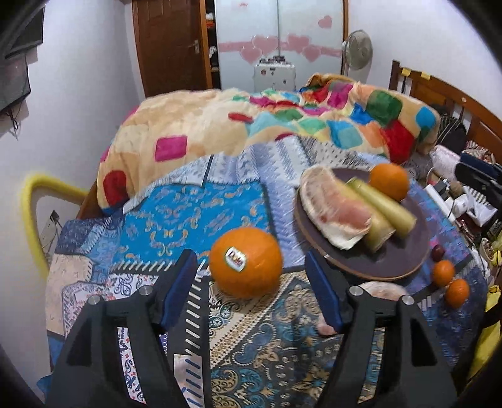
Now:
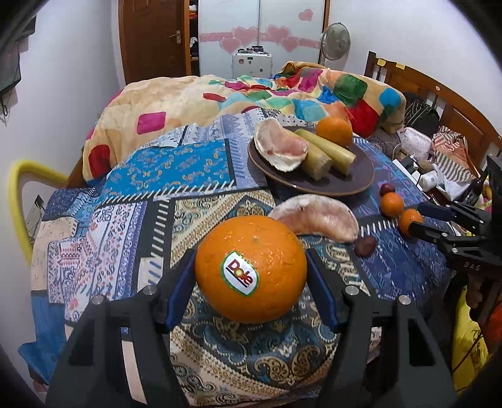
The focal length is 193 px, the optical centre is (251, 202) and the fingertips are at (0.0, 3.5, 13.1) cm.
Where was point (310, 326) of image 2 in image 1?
out of view
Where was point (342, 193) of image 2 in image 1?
[403, 275]
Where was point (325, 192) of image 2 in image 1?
[387, 277]
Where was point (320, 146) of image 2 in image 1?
[379, 207]
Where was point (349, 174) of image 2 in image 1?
[404, 237]
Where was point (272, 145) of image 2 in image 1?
[326, 208]
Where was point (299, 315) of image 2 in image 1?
out of view
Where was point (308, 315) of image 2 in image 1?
out of view
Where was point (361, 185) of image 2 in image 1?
[419, 256]
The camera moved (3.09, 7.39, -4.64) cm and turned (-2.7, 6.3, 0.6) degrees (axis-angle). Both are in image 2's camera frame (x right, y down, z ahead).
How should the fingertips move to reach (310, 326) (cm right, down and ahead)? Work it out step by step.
In image 1: out of view, so can't triangulate
Depth ≈ 12.3 cm
Right of the camera ≈ 4.6 cm
Down from the camera ≈ 9.7 cm
From the fingertips = (right, down, depth) - fingertips = (4.6, 9.7, 12.3) - (0.0, 3.5, 13.1) = (4.6, 6.2, -0.8) cm
Between the fingers? no
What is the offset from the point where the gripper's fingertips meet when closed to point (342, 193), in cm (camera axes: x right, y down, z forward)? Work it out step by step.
In image 1: (403, 275)
Lens distortion: too large to triangulate
Depth ≈ 20.1 cm
Right of the camera ≈ 10.2 cm
Down from the camera ≈ -1.0 cm
From the fingertips = (right, down, depth) - fingertips = (10.2, -1.0, 20.1) - (0.0, 3.5, 13.1) = (10.2, -4.5, 7.0) cm
Between the fingers? no
